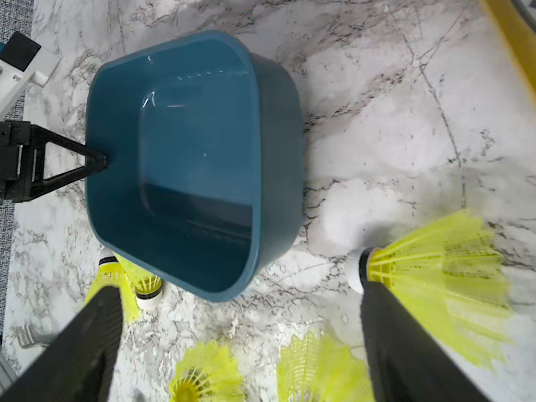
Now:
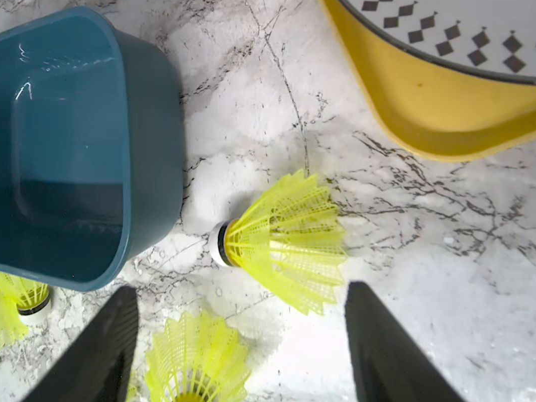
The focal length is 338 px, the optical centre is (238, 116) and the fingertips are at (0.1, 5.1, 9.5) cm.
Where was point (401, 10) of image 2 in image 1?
out of view
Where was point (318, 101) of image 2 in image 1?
[483, 138]
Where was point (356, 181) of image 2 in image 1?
[529, 231]
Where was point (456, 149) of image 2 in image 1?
out of view
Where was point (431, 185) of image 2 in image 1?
out of view
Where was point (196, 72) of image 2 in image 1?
[335, 96]
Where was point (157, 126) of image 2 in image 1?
[284, 147]
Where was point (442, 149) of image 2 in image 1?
out of view
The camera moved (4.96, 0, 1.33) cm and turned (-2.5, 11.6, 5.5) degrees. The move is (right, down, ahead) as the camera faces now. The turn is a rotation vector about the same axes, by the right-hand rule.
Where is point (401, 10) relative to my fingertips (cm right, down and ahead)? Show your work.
Match in image 1: out of view, so can't triangulate
Depth by eye ~ 15.3 cm
Right of the camera ~ 7.4 cm
Down from the camera ~ -4.5 cm
From the fingertips = (right, down, depth) - fingertips = (7.4, -4.5, 15.3) - (0.1, 5.1, 9.5) = (7.3, -9.6, 5.8) cm
Is that point where the fingertips would close? no
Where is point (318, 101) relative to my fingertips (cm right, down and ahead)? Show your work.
Match in image 1: (483, 138)
Lens distortion: small
Corrected for the turn = (483, 138) rotated by (2.5, -11.6, -5.5) degrees = (391, 104)
Disparity in x = 391 - 318 = 73 px
Pixels from centre = 391 - 238 = 153 px
Depth = (focal length * move right - pixels from centre * move ahead) / disparity = (338 * 4.96 - 153 * 1.33) / 73 = (1676.48 - 203.49) / 73 = 1472.99 / 73 = 20.2 cm
Right of the camera = (x - centre x) * depth / focal length = (318 - 238) * 20.2 / 338 = 4.8 cm
Down from the camera = (y - centre y) * depth / focal length = (101 - 116) * 20.2 / 338 = -0.9 cm
From the fingertips = (right, down, depth) - fingertips = (4.8, -0.9, 20.2) - (0.1, 5.1, 9.5) = (4.7, -6.0, 10.7) cm
Is that point where the fingertips would close? no
